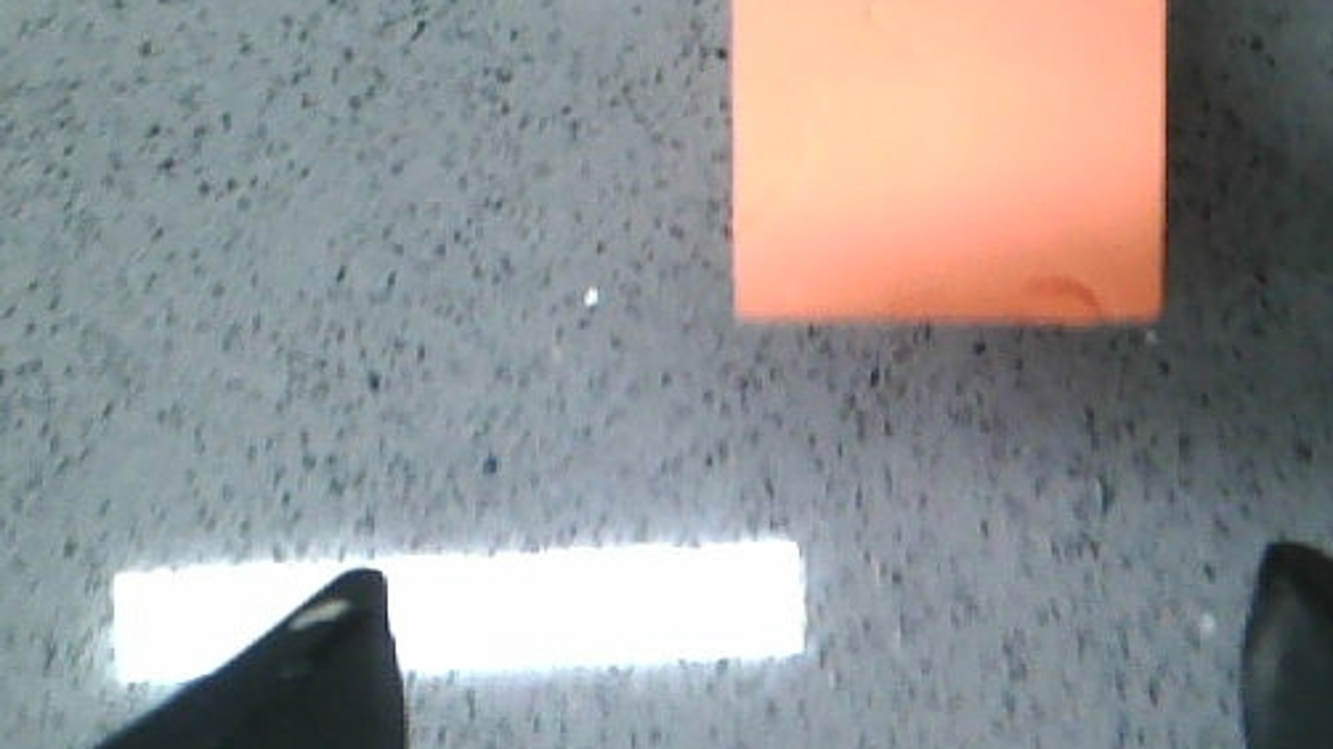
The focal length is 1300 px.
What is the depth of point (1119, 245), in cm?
17.9
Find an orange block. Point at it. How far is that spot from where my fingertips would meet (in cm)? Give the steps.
Where the fingertips would meet: at (853, 657), depth ~ 11.7 cm
Orange block: at (949, 25), depth ~ 18.1 cm
Ahead = object depth - fingertip depth = 18.1 - 11.7 = 6.4 cm
Right of the fingertips ~ 1.5 cm
Down from the fingertips ~ -7.0 cm
Total distance = sqrt(ahead**2 + right**2 + down**2) = sqrt(6.4**2 + 1.5**2 + (-7.0)**2) = 9.6 cm
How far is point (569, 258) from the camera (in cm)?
24.5
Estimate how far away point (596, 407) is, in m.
0.245
